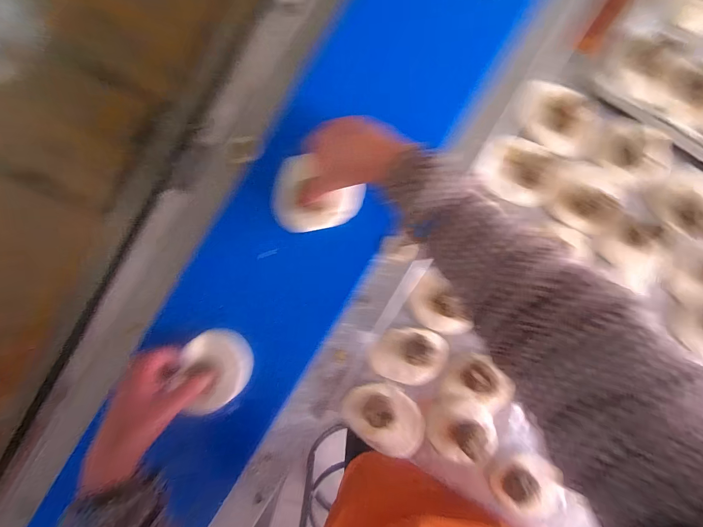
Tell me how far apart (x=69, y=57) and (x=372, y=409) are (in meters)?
1.509

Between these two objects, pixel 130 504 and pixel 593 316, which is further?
pixel 130 504

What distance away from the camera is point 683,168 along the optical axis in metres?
0.428

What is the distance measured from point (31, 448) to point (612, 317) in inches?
45.94

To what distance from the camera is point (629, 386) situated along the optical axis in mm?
171

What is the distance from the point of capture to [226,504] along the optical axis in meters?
0.411

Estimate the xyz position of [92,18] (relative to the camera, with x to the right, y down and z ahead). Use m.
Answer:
(-0.888, -0.837, 1.103)

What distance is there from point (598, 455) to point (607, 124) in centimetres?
44.1

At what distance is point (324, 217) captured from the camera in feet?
1.277

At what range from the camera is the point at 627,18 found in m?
0.417

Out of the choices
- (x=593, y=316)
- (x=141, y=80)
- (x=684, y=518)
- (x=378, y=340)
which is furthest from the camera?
(x=141, y=80)

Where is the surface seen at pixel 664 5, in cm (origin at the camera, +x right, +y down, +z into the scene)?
(40.2, -33.1, 41.3)

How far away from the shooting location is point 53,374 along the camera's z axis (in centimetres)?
82.2

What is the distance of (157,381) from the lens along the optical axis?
0.360 metres

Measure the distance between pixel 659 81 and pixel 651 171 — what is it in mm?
116

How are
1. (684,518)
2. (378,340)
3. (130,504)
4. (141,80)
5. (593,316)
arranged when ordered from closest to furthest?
1. (684,518)
2. (593,316)
3. (130,504)
4. (378,340)
5. (141,80)

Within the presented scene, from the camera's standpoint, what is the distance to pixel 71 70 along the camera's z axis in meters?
1.153

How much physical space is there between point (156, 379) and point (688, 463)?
0.430m

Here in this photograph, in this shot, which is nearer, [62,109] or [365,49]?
[365,49]

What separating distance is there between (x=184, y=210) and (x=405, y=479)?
2.925 feet

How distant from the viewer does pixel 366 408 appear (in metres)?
0.438

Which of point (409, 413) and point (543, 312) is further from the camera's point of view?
point (409, 413)

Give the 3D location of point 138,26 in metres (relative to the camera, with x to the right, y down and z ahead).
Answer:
(-0.777, -0.863, 1.175)
